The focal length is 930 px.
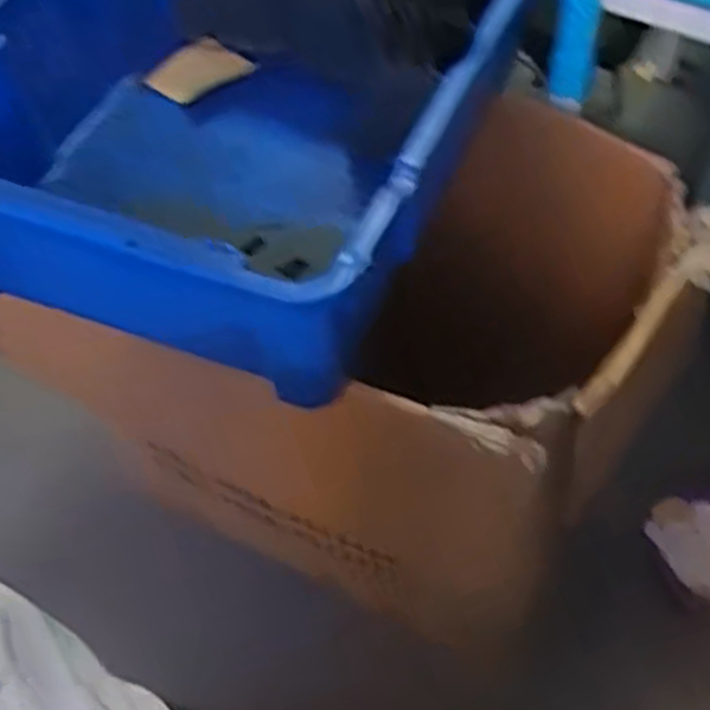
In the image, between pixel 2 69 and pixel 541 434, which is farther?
pixel 2 69

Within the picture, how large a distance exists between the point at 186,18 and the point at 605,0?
0.456 m

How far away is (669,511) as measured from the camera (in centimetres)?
132.0

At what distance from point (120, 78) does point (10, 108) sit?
0.175 meters

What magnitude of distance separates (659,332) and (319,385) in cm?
34.8

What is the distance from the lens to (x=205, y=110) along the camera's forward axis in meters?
1.083

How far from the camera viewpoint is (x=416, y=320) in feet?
4.594

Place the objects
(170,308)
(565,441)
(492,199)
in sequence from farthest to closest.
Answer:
(492,199), (565,441), (170,308)

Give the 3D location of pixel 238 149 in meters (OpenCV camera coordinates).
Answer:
(-0.122, -0.223, 1.065)

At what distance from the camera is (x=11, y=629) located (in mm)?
300

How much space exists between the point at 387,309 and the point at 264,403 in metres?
0.373

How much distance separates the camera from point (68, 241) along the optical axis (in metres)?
0.736

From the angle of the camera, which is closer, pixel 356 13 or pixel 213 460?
pixel 356 13

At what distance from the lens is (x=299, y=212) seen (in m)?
1.023

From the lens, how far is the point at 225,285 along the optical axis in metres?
0.697

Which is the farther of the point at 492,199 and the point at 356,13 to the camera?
the point at 492,199

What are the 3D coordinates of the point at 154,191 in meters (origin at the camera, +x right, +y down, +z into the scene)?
(-0.210, -0.173, 1.053)

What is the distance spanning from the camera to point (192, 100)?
1.105 m

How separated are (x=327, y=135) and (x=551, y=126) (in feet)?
1.018

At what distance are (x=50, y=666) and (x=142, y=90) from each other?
88.3cm

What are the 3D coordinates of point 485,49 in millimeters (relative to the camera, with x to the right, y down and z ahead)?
(122, -276, 859)

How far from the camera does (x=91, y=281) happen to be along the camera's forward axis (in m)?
0.783

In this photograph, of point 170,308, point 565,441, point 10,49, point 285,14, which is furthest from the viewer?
point 285,14
